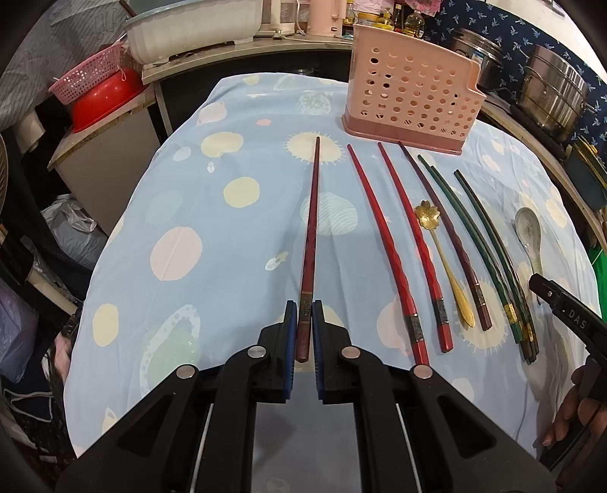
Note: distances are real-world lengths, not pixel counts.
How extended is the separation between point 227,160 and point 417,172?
8.20 inches

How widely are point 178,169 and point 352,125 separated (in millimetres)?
215

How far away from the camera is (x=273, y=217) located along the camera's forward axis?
0.188m

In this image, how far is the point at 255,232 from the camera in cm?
17.8

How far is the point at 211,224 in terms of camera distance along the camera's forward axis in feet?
0.588

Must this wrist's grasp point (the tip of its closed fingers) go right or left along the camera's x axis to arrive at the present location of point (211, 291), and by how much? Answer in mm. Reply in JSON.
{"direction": "left", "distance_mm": 63}

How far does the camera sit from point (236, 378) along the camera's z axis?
6.3 cm

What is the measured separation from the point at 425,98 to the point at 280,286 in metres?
0.266

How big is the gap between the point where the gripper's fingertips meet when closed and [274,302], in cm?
2.6

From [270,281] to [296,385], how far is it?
0.071 metres

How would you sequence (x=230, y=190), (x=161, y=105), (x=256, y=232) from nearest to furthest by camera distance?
(x=256, y=232) < (x=230, y=190) < (x=161, y=105)

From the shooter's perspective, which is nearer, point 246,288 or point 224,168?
point 246,288

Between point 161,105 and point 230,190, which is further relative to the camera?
point 161,105

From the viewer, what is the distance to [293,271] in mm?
163

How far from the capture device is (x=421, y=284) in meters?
0.161

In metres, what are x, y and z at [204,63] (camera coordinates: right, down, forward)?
(-0.231, -0.425, 0.381)

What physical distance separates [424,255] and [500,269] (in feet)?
0.328

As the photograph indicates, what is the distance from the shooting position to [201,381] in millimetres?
65

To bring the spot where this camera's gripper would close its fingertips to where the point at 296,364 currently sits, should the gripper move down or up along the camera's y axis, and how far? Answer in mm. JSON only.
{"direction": "down", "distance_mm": 35}

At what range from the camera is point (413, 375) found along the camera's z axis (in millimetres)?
63

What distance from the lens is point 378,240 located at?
0.182 m

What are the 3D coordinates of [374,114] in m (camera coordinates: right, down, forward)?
(0.086, -0.162, 0.244)

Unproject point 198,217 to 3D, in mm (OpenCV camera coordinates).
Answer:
(-89, -24, 182)

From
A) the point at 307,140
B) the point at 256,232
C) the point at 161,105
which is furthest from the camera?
the point at 161,105

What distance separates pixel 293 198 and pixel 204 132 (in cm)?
17.2

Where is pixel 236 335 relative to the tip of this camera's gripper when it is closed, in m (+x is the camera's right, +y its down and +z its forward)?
(-0.042, 0.020, 0.003)

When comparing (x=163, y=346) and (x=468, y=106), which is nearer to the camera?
(x=163, y=346)
